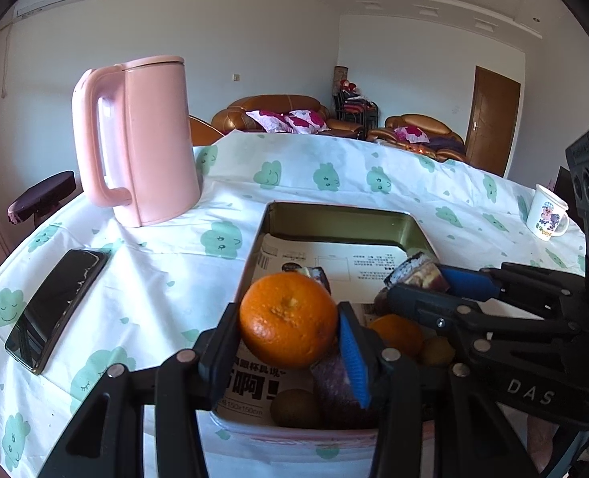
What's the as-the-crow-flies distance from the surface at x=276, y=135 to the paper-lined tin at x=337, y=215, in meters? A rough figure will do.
0.26 m.
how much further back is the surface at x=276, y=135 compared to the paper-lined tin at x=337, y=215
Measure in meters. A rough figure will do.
0.18 m.
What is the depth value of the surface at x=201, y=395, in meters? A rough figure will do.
0.06 m.
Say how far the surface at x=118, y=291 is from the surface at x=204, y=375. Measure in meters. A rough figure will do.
0.17 m.
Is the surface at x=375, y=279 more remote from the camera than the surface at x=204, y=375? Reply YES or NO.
YES.
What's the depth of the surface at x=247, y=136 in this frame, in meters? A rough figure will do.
0.40 m.
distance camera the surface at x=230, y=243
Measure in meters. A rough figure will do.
0.25 m.
